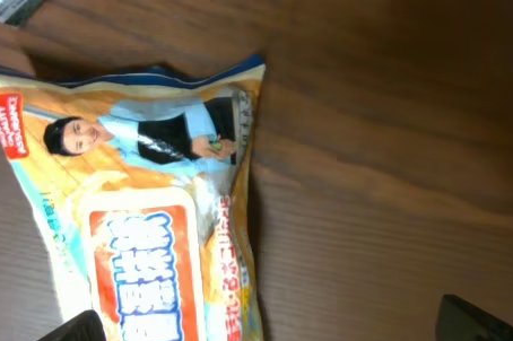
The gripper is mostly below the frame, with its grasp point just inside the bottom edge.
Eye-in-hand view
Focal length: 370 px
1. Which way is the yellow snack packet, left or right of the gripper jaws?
left
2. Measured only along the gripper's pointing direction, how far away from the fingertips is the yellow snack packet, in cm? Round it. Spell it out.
nine centimetres
